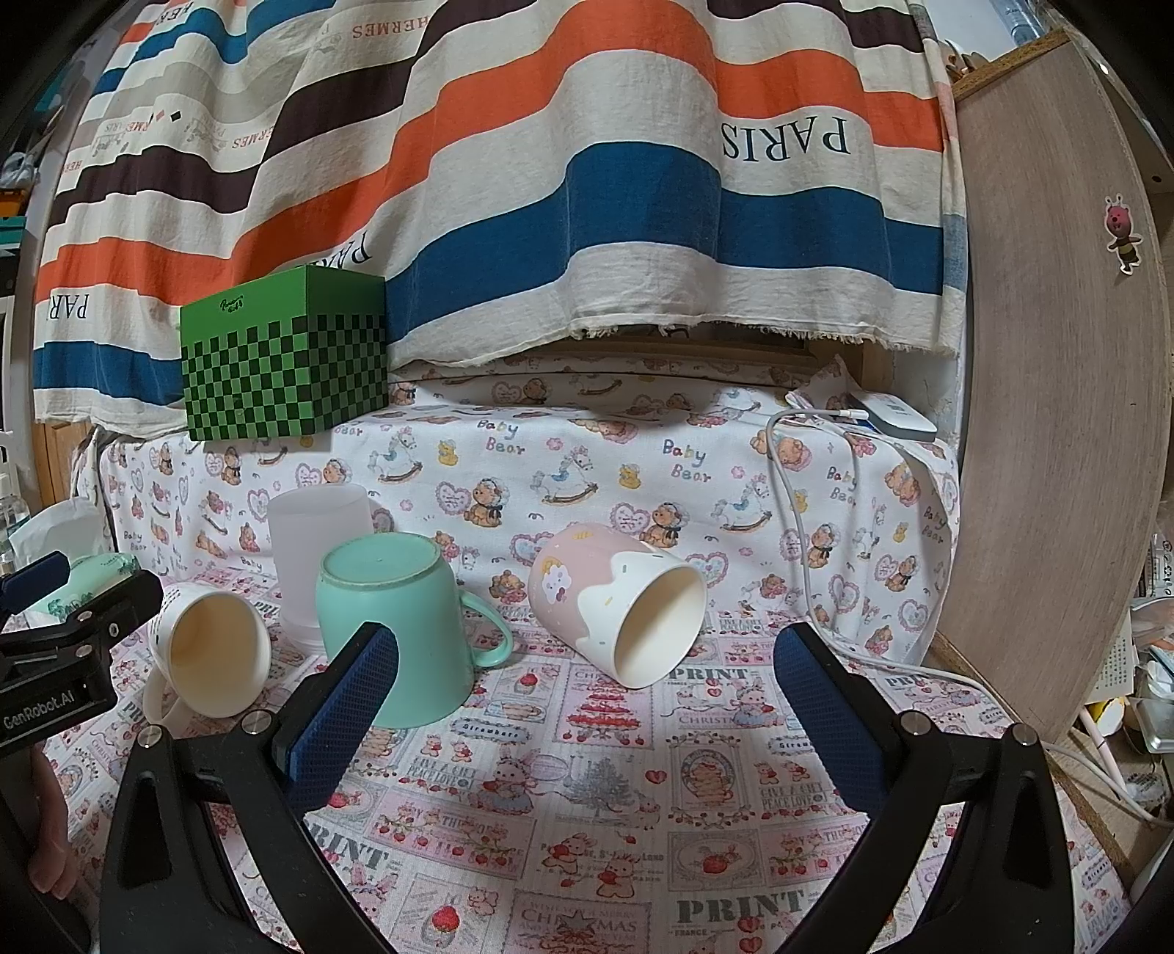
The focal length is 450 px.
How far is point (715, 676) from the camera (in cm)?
26.9
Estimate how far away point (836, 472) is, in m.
0.307
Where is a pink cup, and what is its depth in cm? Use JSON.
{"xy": [625, 604], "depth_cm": 23.0}
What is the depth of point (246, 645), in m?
0.214
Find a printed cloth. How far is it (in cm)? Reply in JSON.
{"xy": [540, 170], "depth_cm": 25.9}
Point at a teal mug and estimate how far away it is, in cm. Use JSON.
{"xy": [397, 581], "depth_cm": 20.6}
